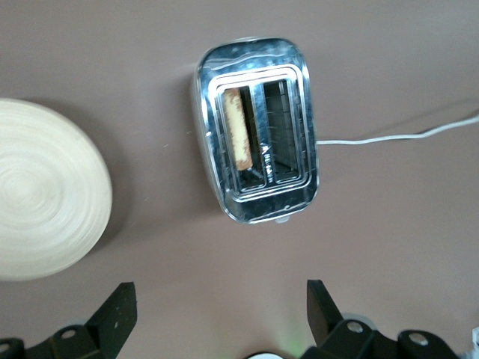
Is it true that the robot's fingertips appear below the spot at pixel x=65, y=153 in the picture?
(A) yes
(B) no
(A)
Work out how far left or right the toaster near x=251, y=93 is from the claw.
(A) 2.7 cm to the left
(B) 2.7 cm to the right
(B)
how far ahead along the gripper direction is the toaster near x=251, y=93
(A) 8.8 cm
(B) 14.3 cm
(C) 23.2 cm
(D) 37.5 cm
(C)
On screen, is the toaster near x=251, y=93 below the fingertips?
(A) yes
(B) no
(B)
